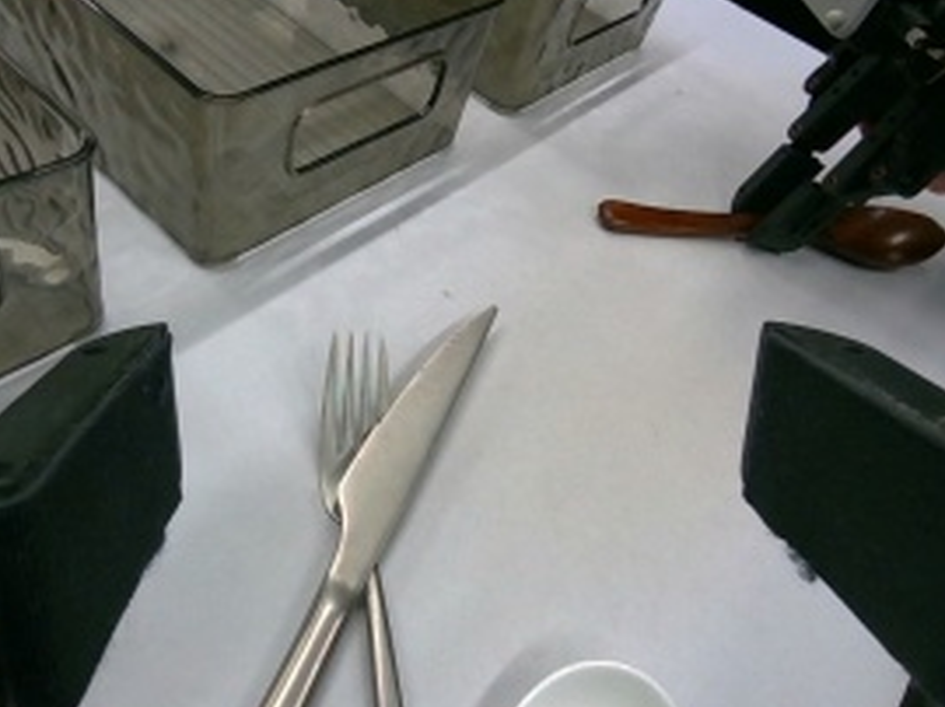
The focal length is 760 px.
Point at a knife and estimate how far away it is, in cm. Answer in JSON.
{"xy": [379, 481], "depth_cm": 23.6}
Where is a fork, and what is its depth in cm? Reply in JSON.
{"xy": [358, 390], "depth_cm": 26.2}
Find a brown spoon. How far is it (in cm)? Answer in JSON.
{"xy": [880, 236], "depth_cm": 36.5}
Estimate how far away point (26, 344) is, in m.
0.234
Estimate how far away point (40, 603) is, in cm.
6.6
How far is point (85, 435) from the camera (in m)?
0.072
